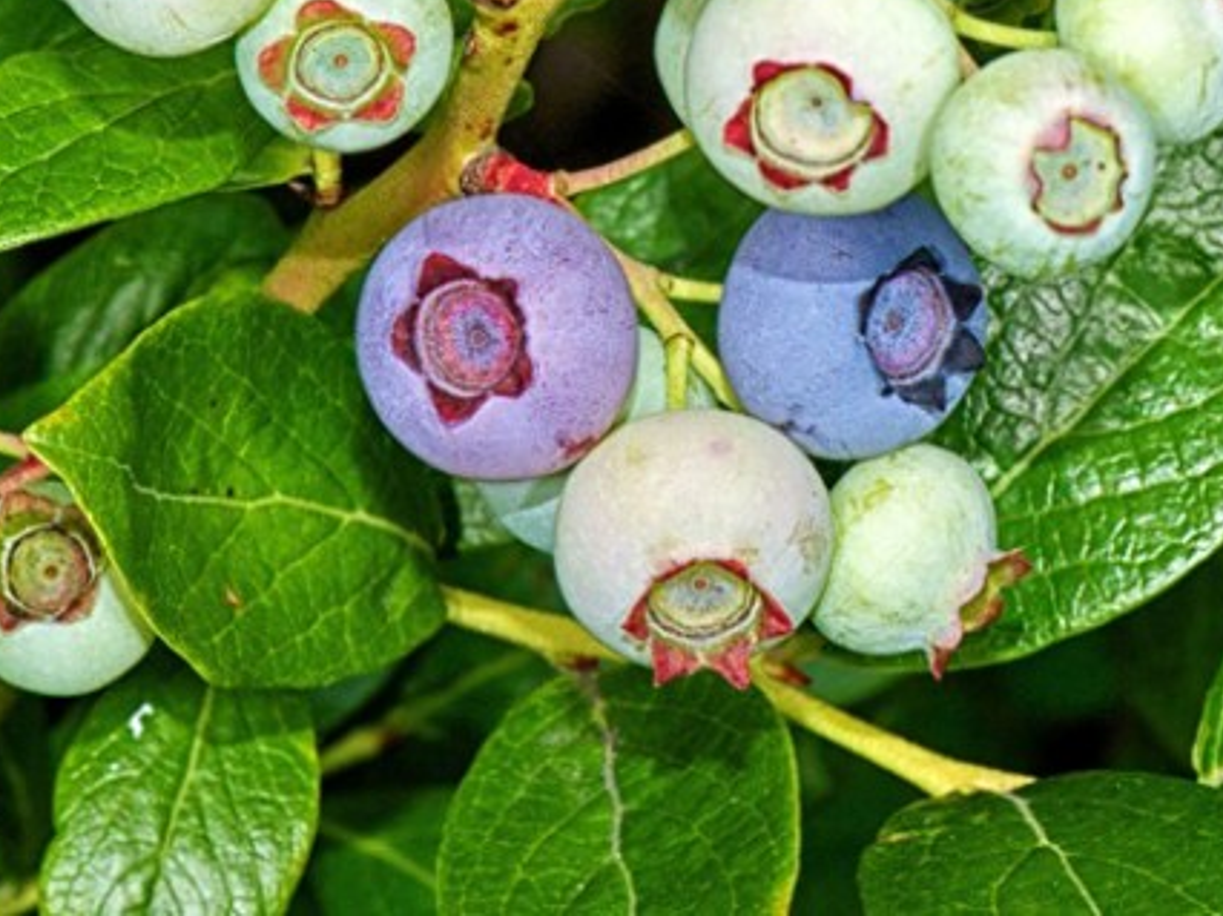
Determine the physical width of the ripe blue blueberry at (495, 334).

1.2 cm

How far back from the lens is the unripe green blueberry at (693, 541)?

21.9 cm

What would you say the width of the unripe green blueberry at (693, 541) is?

1.2 cm

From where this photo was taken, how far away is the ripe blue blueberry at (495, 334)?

21.8 cm

